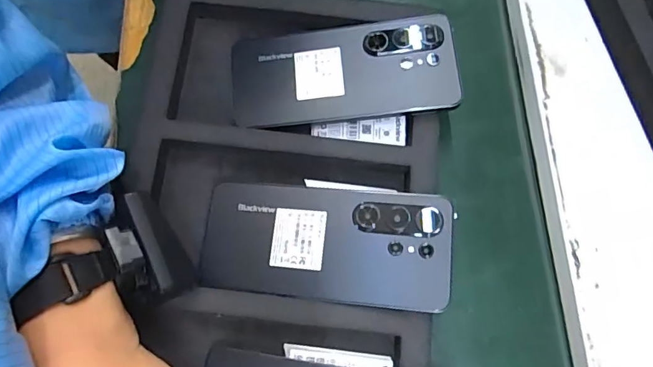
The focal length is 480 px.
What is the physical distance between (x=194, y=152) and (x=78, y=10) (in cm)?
38.0

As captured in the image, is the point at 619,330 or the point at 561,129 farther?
the point at 561,129

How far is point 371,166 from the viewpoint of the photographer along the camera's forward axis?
351 mm

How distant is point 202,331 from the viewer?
0.330 m

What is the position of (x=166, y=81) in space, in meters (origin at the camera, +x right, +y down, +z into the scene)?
(-0.118, -0.075, 0.353)

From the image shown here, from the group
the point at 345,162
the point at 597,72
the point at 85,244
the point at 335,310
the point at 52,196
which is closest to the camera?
the point at 52,196

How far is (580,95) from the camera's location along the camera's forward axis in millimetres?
379

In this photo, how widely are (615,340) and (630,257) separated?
59 millimetres

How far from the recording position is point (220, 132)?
348 millimetres

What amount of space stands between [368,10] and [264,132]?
129 millimetres

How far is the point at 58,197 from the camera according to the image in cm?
25.3

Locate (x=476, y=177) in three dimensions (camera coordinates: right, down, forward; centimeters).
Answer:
(11.9, -0.5, 38.3)

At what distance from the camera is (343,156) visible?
349mm

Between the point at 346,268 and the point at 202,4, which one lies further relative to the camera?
the point at 202,4

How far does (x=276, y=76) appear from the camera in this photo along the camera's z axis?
0.373 meters

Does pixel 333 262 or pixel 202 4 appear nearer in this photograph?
pixel 333 262

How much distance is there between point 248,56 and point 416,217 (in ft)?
0.594

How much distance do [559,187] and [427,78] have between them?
0.414 ft

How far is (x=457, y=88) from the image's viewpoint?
0.348 m

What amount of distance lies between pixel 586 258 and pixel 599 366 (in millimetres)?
71

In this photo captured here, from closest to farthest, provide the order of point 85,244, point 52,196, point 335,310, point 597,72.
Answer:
point 52,196
point 85,244
point 335,310
point 597,72

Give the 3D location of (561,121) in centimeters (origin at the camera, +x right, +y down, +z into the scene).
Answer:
(18.0, -4.7, 37.3)

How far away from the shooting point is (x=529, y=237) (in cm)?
35.7
